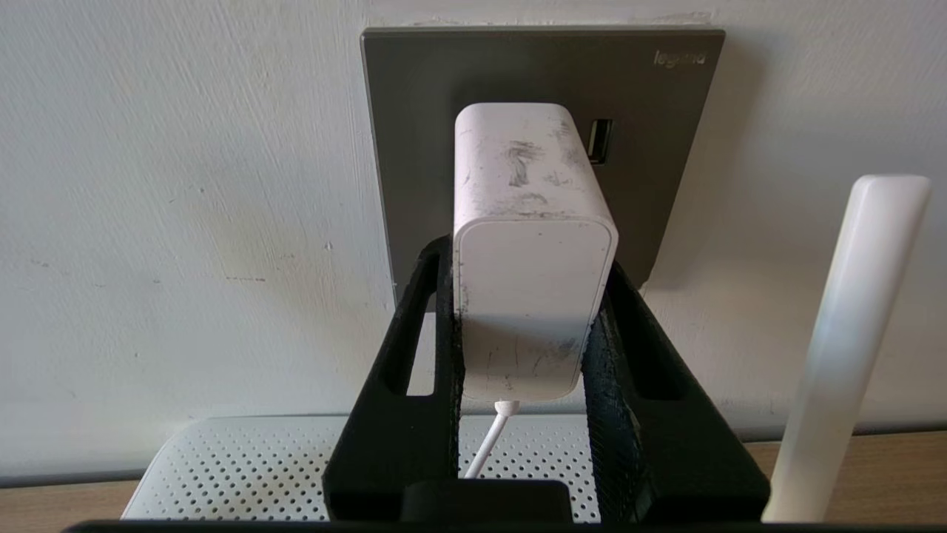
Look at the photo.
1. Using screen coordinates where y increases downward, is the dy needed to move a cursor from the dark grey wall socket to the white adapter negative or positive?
positive
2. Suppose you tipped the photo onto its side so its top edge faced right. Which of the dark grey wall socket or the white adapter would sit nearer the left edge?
the white adapter
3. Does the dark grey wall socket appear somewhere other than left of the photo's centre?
yes
